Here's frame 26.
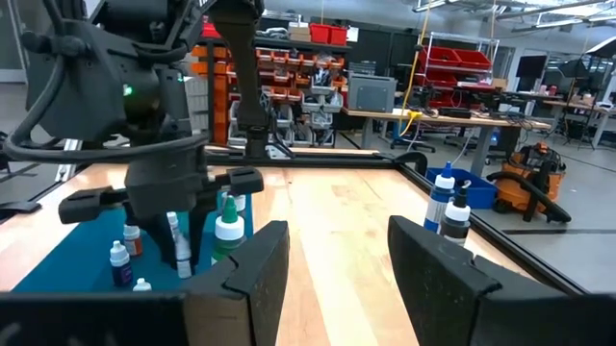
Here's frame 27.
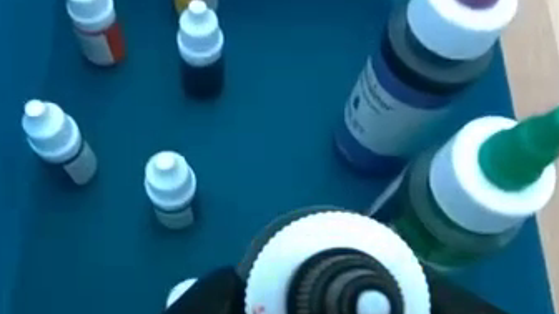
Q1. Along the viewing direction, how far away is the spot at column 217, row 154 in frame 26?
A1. 76 centimeters

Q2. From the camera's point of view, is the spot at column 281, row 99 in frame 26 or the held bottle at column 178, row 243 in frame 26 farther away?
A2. the spot at column 281, row 99 in frame 26

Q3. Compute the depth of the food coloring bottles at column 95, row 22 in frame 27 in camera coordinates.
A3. 22 centimeters

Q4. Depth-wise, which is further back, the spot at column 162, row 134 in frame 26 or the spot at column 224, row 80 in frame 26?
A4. the spot at column 224, row 80 in frame 26

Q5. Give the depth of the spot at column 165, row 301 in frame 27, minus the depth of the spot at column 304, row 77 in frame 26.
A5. -201 centimeters

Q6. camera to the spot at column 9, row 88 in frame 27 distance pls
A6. 20 centimeters

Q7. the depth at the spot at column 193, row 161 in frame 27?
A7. 23 centimeters

